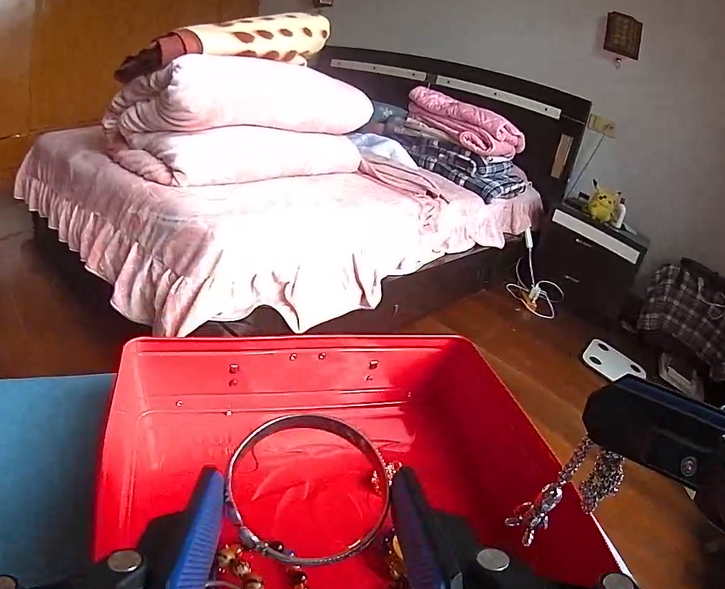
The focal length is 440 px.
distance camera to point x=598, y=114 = 1.98 meters
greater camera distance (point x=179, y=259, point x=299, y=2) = point x=299, y=2
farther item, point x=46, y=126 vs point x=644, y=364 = point x=46, y=126
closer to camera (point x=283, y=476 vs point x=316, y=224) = point x=283, y=476
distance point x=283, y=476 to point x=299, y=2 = 3.67 meters
